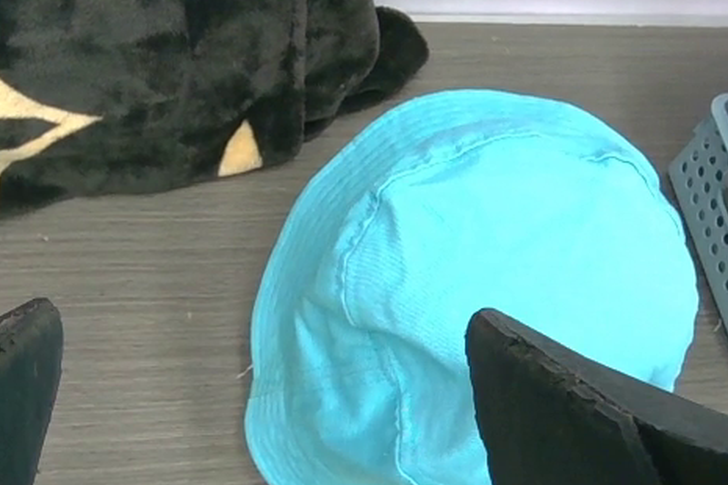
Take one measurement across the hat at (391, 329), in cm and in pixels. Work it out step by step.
True size ≈ 22.5 cm
Endpoints: (246, 415), (656, 176)
Size in pixels = √((656 − 246)² + (415 − 176)²) = 475 px
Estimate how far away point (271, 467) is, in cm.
35.2
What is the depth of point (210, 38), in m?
0.403
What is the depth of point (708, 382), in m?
0.467
